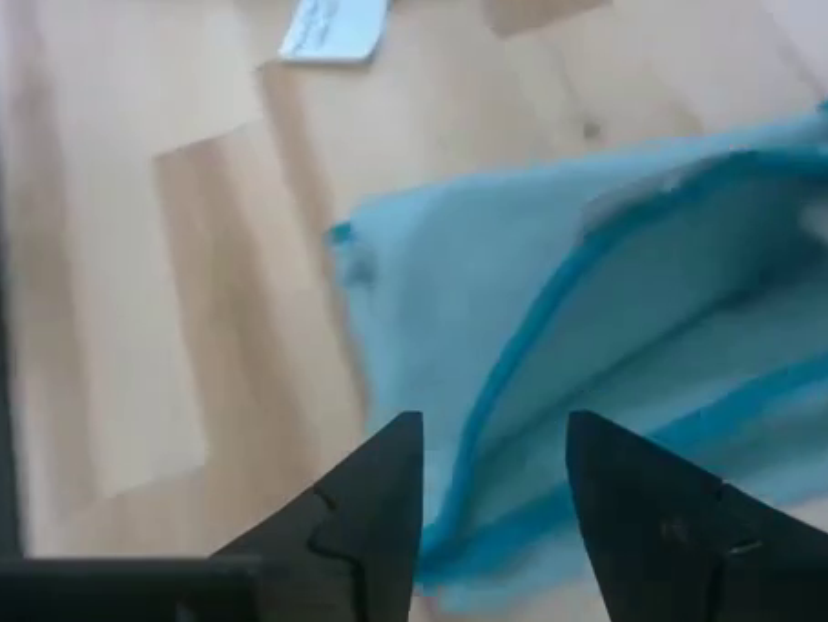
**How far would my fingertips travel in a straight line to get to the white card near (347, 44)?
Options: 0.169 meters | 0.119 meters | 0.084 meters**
0.169 meters

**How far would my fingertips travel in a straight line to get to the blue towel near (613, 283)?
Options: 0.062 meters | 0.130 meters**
0.062 meters

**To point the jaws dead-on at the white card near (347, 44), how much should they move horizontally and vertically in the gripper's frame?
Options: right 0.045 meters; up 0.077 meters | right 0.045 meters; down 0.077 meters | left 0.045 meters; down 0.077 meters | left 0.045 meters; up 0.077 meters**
left 0.045 meters; up 0.077 meters

